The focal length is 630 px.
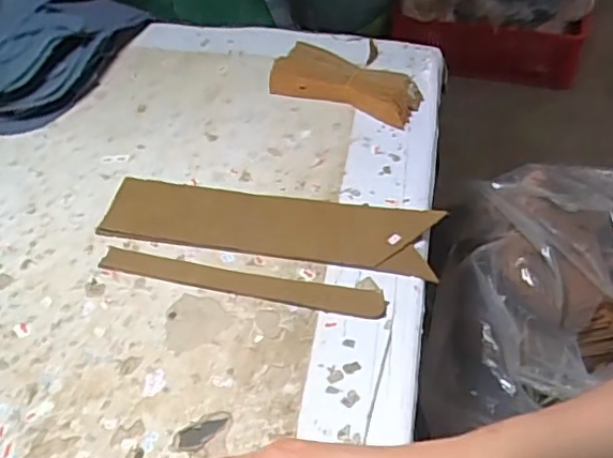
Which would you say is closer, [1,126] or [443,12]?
[1,126]

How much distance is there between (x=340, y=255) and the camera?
0.426 m

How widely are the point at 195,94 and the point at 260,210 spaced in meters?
0.153

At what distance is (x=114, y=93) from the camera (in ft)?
1.869

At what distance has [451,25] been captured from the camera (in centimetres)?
199.3

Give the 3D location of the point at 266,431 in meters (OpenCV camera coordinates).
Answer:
(-0.022, 0.112, 0.348)

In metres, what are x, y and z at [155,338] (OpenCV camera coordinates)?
(-0.093, 0.068, 0.390)

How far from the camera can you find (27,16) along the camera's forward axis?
1.796 ft

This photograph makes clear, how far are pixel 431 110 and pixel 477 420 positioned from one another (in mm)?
285

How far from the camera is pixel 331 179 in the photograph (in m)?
0.481

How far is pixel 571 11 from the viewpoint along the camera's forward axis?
1.830 meters

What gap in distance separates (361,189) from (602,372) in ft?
1.415

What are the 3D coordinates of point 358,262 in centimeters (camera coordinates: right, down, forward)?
(3.5, 2.3, 42.4)

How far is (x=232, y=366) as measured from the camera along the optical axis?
1.233 feet

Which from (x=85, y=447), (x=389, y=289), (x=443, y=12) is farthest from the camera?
(x=443, y=12)

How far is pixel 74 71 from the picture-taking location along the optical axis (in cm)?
53.2

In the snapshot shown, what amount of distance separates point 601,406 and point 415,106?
30.0 cm

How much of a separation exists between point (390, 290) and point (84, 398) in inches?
7.77

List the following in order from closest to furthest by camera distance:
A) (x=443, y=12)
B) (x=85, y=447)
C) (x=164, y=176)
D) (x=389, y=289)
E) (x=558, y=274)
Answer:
(x=85, y=447)
(x=389, y=289)
(x=164, y=176)
(x=558, y=274)
(x=443, y=12)

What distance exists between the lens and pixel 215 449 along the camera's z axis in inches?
13.42

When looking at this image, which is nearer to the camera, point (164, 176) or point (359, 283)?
point (359, 283)

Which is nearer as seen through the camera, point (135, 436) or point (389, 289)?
point (135, 436)

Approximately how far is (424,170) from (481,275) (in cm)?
19.5
